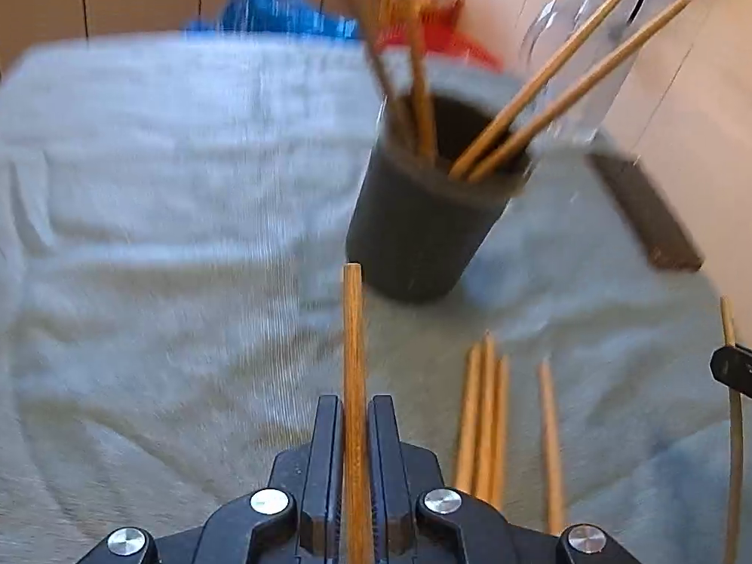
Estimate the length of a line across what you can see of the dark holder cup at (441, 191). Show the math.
Real size ≈ 12.0 cm
Edges: (409, 301), (468, 102)
Apparent size = √((468 − 409)² + (301 − 102)²) = 208 px
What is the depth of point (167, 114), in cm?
34.2
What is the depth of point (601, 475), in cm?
22.3
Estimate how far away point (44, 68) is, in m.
0.37
